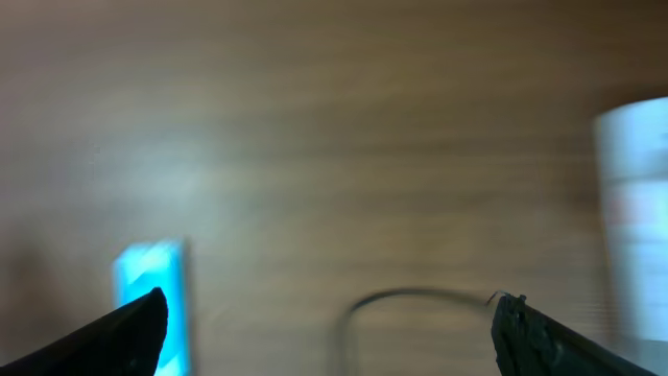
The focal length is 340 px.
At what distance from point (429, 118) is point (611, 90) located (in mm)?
150

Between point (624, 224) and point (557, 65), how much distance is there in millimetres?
141

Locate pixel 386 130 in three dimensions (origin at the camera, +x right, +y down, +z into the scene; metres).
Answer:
(0.051, -0.053, 0.311)

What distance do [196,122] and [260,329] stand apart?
0.213 m

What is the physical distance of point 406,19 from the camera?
31.7cm

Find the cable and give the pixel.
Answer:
(407,292)

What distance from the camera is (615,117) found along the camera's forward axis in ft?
0.869

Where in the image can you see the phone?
(151, 287)

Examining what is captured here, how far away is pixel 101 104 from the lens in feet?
1.205

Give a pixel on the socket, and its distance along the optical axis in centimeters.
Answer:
(631,209), 23.9 centimeters

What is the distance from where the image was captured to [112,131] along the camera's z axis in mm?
362

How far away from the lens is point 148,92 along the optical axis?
1.176ft

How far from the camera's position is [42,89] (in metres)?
0.383

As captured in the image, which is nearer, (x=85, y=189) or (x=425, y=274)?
(x=425, y=274)

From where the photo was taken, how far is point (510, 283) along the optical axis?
0.282 meters

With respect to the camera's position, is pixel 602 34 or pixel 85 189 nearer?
pixel 602 34

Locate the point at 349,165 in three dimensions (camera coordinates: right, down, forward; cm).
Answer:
(1.7, -2.0, 31.4)

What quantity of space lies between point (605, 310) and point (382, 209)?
19.5 centimetres

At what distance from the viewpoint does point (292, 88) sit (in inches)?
13.02

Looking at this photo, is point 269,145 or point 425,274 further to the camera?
point 269,145
